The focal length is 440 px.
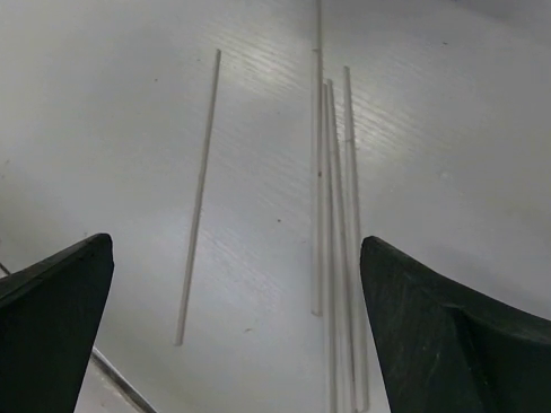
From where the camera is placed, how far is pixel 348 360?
309mm

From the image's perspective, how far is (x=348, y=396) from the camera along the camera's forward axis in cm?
30.9

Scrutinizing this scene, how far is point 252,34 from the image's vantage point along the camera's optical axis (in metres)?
0.320

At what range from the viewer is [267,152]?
0.321 metres

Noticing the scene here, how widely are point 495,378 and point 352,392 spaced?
26.1 centimetres

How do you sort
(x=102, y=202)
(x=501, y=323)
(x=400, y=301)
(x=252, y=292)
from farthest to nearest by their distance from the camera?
(x=102, y=202) > (x=252, y=292) > (x=400, y=301) > (x=501, y=323)

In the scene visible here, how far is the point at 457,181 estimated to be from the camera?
0.924 feet

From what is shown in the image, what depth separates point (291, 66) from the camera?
1.023 feet

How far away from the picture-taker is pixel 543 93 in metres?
0.264

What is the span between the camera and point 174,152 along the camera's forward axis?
347mm

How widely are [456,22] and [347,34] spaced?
68 millimetres

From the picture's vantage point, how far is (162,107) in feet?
1.142

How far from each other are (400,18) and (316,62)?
0.198 ft

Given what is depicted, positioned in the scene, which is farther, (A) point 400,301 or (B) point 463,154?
(B) point 463,154

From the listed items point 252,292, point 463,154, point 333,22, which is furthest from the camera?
point 252,292

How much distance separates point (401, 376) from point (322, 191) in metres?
0.206

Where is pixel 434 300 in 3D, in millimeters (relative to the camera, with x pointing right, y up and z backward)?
(32, -19, -92)

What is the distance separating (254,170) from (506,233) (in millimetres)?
168

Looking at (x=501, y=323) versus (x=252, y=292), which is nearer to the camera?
(x=501, y=323)

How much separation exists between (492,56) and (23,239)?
412 millimetres

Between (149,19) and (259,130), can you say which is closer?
(259,130)

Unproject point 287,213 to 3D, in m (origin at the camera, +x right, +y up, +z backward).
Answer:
(0.008, -0.005, -0.319)

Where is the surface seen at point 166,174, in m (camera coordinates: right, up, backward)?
(-0.087, 0.026, -0.350)
